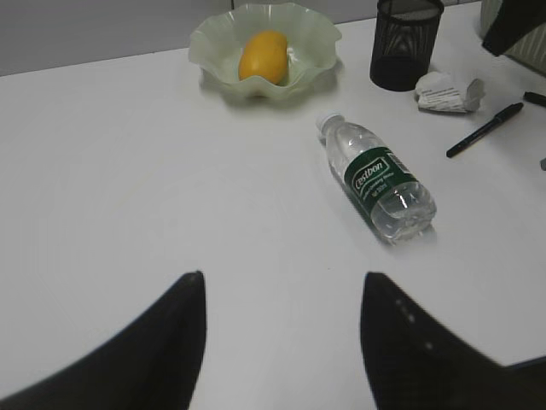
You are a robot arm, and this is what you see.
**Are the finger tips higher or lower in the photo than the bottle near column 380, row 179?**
Lower

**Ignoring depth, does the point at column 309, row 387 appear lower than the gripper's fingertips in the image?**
Yes

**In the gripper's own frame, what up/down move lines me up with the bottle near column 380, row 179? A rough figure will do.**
Down: 6 cm

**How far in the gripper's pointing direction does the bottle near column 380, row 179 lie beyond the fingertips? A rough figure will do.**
28 cm

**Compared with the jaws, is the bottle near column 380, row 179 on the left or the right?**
Right

